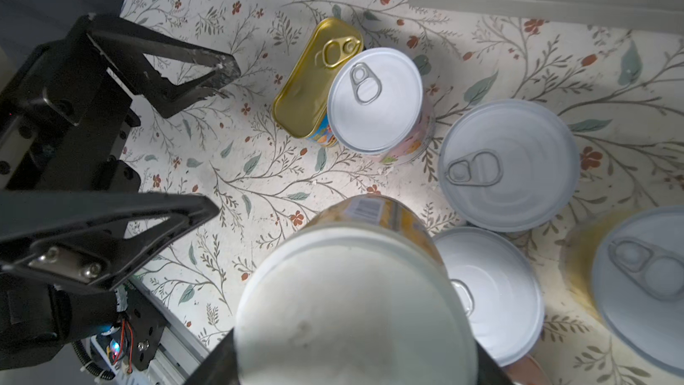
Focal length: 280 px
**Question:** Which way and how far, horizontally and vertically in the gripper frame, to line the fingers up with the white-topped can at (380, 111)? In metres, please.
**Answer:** Right: 0.024 m and up: 0.037 m

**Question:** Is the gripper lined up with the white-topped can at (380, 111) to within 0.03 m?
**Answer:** No

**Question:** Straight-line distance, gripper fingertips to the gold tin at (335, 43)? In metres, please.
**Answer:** 0.220 m

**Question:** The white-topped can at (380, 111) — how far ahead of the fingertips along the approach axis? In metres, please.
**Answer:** 0.145 m

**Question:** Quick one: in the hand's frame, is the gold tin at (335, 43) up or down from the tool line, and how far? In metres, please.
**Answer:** Up: 0.077 m

